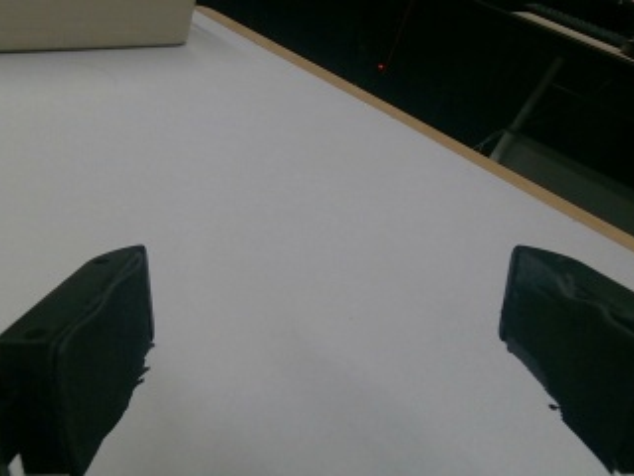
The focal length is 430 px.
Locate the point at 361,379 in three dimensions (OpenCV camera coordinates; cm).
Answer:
(1.9, 6.2, 19.1)

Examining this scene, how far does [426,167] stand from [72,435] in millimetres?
367

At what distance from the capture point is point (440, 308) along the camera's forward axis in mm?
246

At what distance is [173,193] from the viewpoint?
9.75 inches

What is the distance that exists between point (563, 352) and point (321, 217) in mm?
204

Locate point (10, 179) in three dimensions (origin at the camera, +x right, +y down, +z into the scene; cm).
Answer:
(-16.0, -3.1, 21.4)

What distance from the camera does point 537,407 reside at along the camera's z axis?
212 millimetres

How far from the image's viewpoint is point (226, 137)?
0.319 meters

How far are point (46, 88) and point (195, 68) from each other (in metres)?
0.145

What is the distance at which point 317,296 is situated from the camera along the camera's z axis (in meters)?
0.222

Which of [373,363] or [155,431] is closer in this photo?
[155,431]

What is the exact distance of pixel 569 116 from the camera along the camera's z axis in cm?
153.8

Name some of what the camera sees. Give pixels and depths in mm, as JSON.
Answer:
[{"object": "basket", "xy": [40, 24], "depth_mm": 318}]

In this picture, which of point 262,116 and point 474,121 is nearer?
point 262,116

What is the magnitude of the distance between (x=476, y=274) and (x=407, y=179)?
0.355 feet

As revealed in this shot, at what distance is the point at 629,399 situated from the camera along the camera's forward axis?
0.068m

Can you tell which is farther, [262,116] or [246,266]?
[262,116]

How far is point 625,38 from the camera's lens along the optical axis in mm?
1255
